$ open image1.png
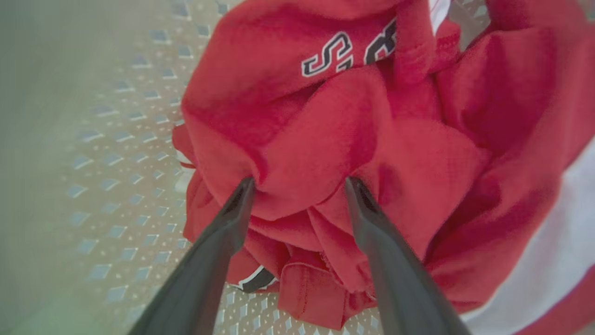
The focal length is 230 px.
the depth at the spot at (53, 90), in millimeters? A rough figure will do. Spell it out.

One hundred sixty-three millimetres

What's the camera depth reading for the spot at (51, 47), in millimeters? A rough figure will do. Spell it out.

One hundred fifty-six millimetres

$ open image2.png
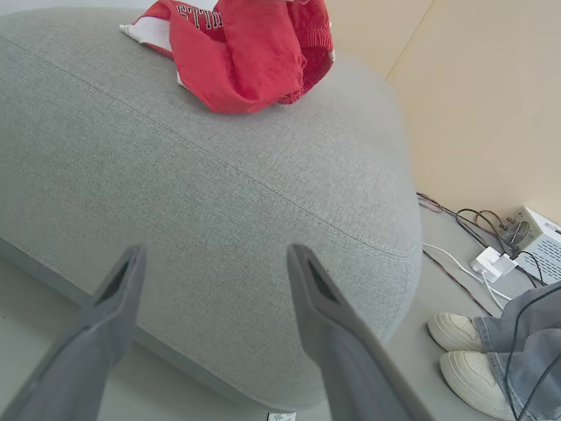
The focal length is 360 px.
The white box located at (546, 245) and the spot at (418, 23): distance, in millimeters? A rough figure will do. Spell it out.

Eight hundred fifty-six millimetres

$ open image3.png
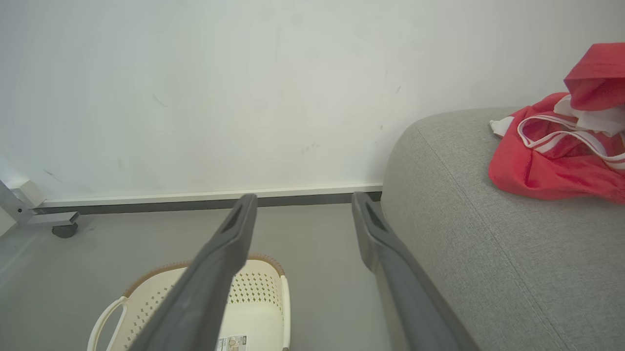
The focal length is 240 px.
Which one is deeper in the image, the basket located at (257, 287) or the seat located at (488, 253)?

The basket

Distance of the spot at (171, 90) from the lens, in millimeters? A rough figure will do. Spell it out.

Five hundred sixty-nine millimetres

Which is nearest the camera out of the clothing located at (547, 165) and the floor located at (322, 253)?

The clothing

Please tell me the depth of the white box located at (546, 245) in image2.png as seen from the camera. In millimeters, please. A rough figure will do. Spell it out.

One thousand three hundred fifty-four millimetres

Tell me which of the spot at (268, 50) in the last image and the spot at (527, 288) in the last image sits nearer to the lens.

The spot at (527, 288) in the last image

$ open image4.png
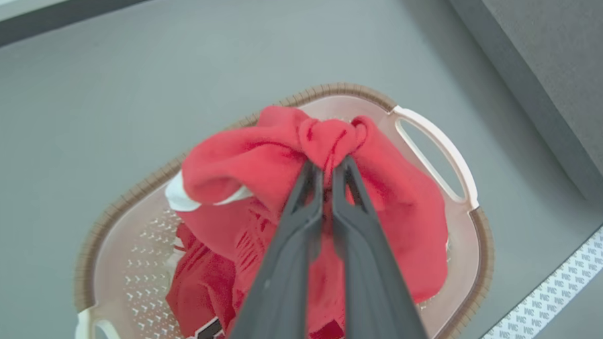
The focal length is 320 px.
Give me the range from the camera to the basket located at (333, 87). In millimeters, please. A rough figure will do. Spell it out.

Two hundred ninety-four millimetres

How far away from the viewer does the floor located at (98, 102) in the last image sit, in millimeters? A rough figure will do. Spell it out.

Four hundred eight millimetres

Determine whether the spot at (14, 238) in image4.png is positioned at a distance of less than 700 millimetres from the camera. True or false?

True

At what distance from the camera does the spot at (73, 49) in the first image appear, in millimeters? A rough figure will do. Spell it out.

One hundred fifty-nine millimetres

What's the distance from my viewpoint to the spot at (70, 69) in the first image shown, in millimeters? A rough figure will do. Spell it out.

One hundred sixty-two millimetres

